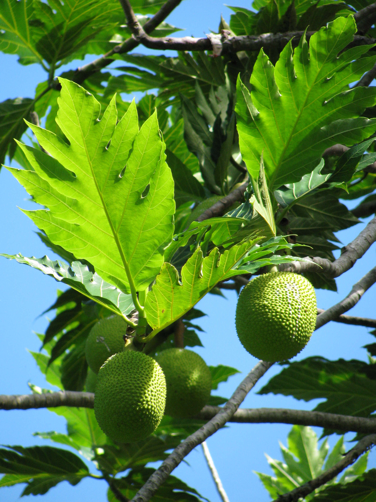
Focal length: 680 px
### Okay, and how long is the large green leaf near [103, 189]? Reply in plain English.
I make the large green leaf near [103, 189] about 376mm.

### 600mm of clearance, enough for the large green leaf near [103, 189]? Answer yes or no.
yes

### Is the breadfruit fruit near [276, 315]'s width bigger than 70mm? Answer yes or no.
yes

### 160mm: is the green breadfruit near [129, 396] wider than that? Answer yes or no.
no

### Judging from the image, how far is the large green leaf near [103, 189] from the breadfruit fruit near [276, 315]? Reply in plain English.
373mm

